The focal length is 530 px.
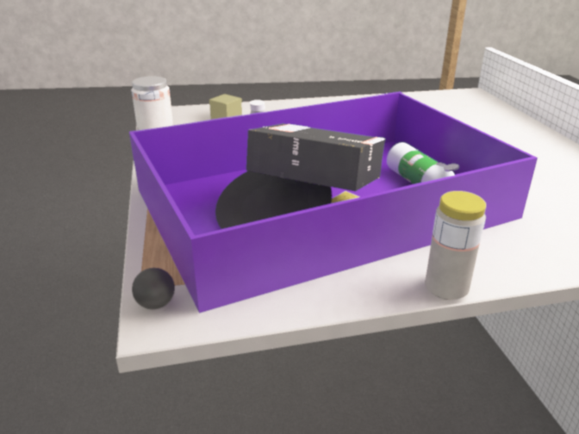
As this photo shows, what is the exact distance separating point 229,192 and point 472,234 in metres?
0.451

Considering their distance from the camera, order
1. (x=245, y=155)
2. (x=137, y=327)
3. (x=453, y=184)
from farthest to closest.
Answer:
1. (x=245, y=155)
2. (x=453, y=184)
3. (x=137, y=327)

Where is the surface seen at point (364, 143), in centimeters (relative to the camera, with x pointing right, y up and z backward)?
(11.8, 11.7, -83.6)

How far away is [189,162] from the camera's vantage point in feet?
3.443

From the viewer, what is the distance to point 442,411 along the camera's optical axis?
4.816ft

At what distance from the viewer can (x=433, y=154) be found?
1125 mm

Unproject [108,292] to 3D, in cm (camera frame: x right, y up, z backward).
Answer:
(-64.9, -27.1, -192.5)

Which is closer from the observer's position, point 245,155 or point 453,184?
point 453,184

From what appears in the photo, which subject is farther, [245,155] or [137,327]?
[245,155]

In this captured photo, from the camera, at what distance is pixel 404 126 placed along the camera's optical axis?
1198 mm

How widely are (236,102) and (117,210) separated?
1.302m

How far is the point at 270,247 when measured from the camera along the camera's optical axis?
72.6cm

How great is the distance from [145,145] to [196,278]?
1.298 feet

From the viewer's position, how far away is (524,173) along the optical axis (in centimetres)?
88.9

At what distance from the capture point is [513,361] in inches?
63.55

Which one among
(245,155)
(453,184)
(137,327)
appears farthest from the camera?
(245,155)

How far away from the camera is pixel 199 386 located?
155.0cm

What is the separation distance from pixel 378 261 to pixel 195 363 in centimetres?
97.9

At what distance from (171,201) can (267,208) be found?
0.726 ft

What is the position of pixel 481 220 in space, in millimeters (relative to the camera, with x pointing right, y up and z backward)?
(251, -5, -687)

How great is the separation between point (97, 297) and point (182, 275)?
49.05 inches

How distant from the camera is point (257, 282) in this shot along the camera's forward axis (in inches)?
29.28
